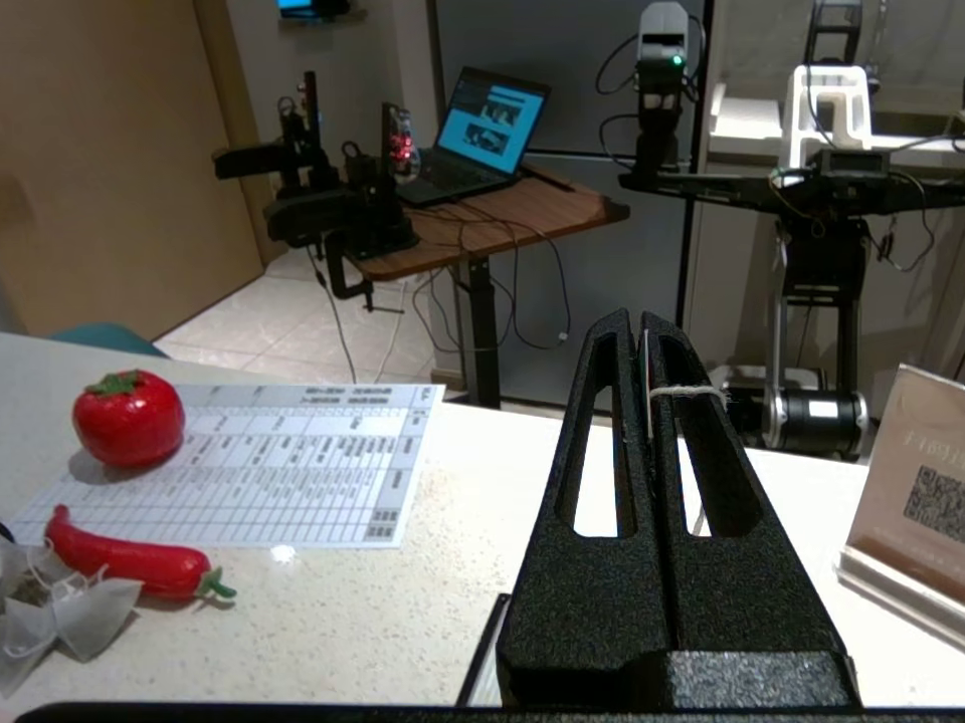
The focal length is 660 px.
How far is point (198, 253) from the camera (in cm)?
234.6
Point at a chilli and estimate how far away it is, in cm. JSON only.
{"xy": [131, 563], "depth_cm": 41.6}
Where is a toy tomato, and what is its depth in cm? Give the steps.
Location: (127, 416)
Opposite edges: (107, 374), (154, 467)
Apparent size = sqrt((154 - 107)**2 + (467 - 374)**2) = 104 px
Real size ~ 8.4 cm
Distance from the camera = focal length * real size / apparent size = 660 * 8.4 / 104 = 53.3 cm
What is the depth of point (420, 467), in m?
0.54
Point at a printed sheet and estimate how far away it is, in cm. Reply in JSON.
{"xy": [267, 471], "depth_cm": 53.0}
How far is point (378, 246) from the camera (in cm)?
105.5
